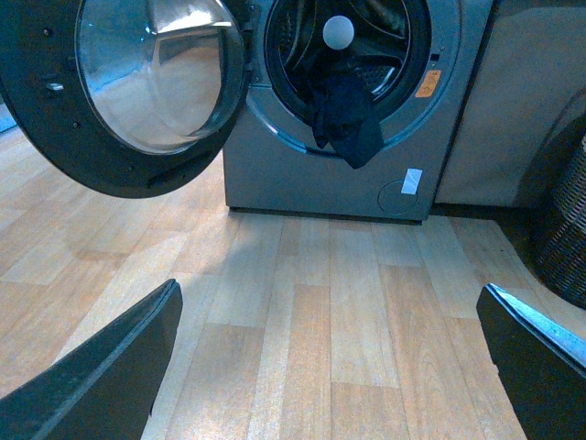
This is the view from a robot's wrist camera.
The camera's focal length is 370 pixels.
### Can you tell if the spot at pixel column 274, row 107 is closer to the camera than the spot at pixel column 360, row 376?
No.

### How far does the camera sit from the spot at pixel column 43, row 405 (metres)? Just the number.
0.059

### By how much does the camera's distance to the spot at pixel column 405, row 181 exceed its distance to the spot at pixel column 428, row 341 (metres)? Just the number.
0.262

### Not the pixel distance, the real one: how far is the spot at pixel column 405, row 181 from the spot at pixel column 43, row 405 (metres)? Just the number.
1.064

### Nearer to camera: the spot at pixel column 45, row 251, or the spot at pixel column 265, row 15?
spot at pixel column 265, row 15

